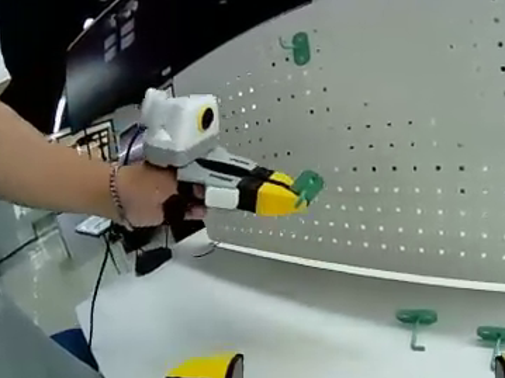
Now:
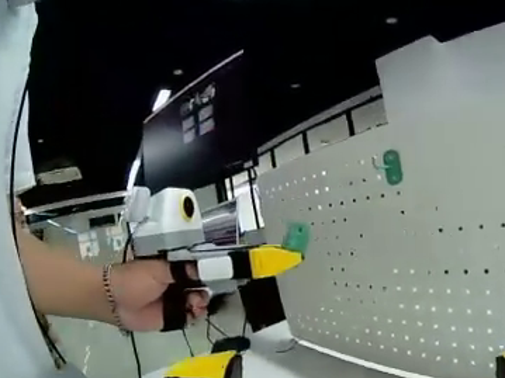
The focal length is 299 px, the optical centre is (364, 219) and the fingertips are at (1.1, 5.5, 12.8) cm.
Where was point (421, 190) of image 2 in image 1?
[336, 76]
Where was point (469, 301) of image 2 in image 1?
[388, 198]
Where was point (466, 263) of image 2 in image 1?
[386, 160]
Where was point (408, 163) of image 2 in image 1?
[322, 49]
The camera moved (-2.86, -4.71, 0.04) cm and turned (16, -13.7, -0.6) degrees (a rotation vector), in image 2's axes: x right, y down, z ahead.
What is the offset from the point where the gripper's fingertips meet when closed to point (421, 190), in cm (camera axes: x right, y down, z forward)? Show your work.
Match in image 1: (336, 76)
Lens distortion: too large to triangulate
Estimated depth ≈ 35.7 cm
Right of the camera = (x - centre x) × depth / focal length = (421 - 364) × 35.7 / 299 = 6.8 cm
Down from the camera = (y - centre y) × depth / focal length = (190 - 219) × 35.7 / 299 = -3.5 cm
Offset = (right, down, depth) - fingertips = (6.8, -3.5, 35.7) - (1.1, 5.5, 12.8) = (5.7, -9.0, 22.9) cm
Would closing now pinch that exact spot? no
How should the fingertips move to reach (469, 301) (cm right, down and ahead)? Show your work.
Match in image 1: (388, 198)
Lens distortion: too large to triangulate
Estimated depth ≈ 33.8 cm
Right of the camera ≈ 12.7 cm
Down from the camera ≈ 10.0 cm
Offset = (right, down, depth) - fingertips = (12.7, 10.0, 33.8) - (1.1, 5.5, 12.8) = (11.6, 4.5, 21.0) cm
Would closing now pinch that exact spot? no
